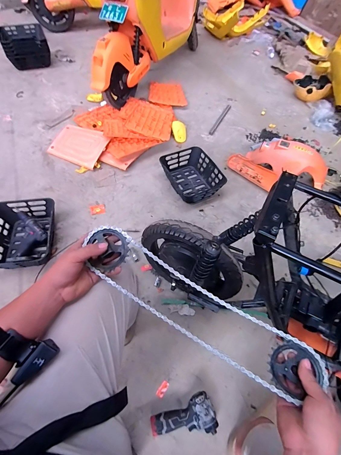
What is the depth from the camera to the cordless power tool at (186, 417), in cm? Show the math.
Opposite edges: (150, 418), (216, 417)
True size parallel to the image plane ≈ 20.8 cm
Apparent size = √((216 − 150)² + (418 − 417)²) = 66 px
Focal length ≈ 240 px
Distance = focal length × true size ÷ apparent size = 240 × 20.8 ÷ 66 = 75.6 cm
